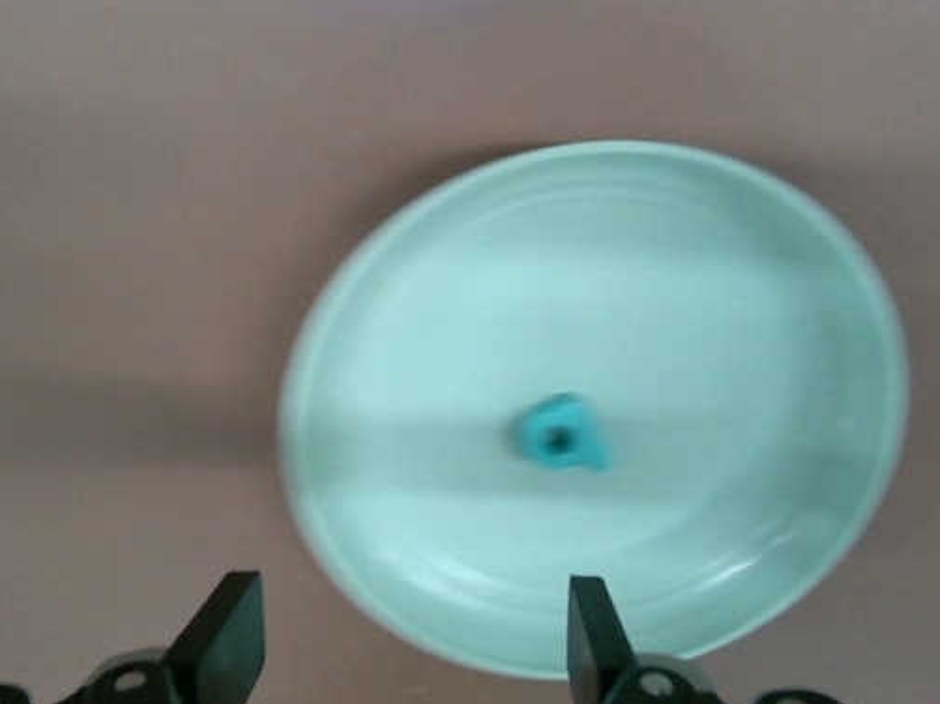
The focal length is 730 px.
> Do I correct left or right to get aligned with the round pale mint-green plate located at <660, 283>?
Right.
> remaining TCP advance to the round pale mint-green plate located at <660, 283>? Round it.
3 in.
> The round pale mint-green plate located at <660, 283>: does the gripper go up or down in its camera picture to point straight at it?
Up.
